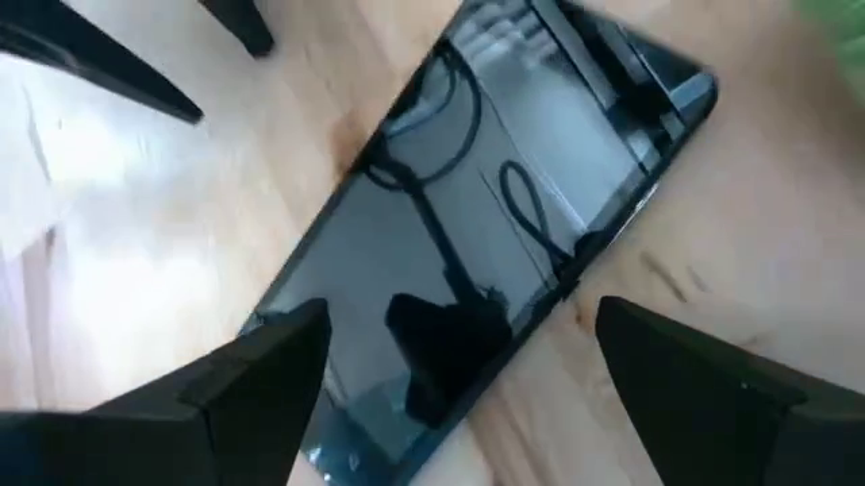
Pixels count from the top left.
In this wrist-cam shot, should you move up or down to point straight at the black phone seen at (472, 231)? up
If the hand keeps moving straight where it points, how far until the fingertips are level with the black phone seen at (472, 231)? approx. 17 mm
